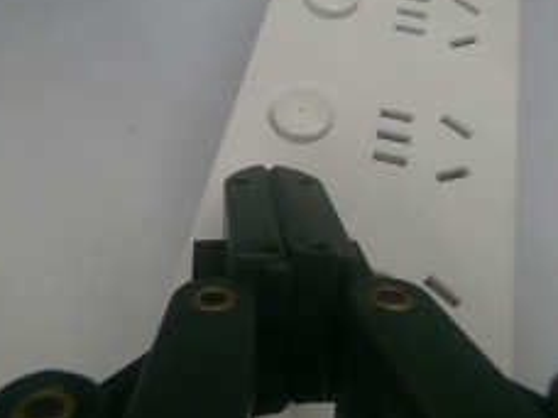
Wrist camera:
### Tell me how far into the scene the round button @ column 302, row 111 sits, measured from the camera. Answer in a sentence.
That's 0.131 metres.

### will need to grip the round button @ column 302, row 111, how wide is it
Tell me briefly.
0.015 metres or so.

